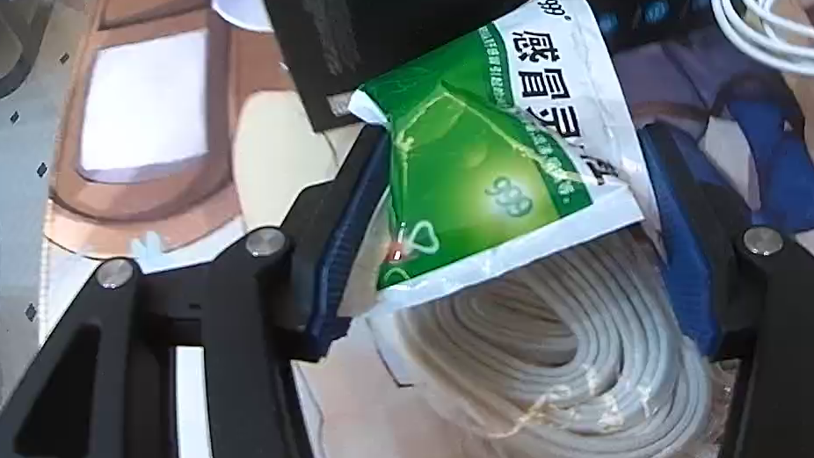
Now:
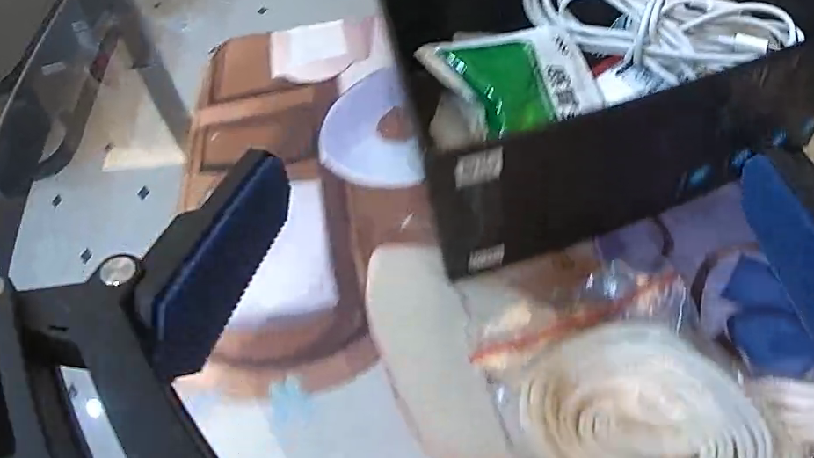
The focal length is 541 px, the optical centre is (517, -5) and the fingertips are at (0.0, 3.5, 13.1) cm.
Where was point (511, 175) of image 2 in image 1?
out of view
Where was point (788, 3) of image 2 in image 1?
out of view
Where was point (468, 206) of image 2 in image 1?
[314, 24]
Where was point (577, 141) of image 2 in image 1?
out of view
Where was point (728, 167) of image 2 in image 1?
[642, 20]
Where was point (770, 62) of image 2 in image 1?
out of view
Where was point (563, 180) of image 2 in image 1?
out of view
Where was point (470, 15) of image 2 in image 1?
out of view
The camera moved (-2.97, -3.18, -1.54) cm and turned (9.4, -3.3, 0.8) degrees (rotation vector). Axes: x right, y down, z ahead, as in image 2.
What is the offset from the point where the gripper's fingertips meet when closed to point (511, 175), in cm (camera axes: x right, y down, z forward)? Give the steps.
In image 1: out of view, so can't triangulate
Estimated depth ≈ 15.0 cm
Right of the camera ≈ -0.2 cm
Down from the camera ≈ 5.2 cm
Offset = (right, down, depth) - fingertips = (-0.2, 5.2, 15.0) - (0.0, 3.5, 13.1) = (-0.2, 1.7, 1.9) cm
Between the fingers? no
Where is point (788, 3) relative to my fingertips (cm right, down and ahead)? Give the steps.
In image 1: out of view, so can't triangulate
Estimated depth ≈ 22.0 cm
Right of the camera ≈ 12.1 cm
Down from the camera ≈ 0.3 cm
Offset = (right, down, depth) - fingertips = (12.1, 0.3, 22.0) - (0.0, 3.5, 13.1) = (12.1, -3.2, 8.9) cm
Between the fingers? no
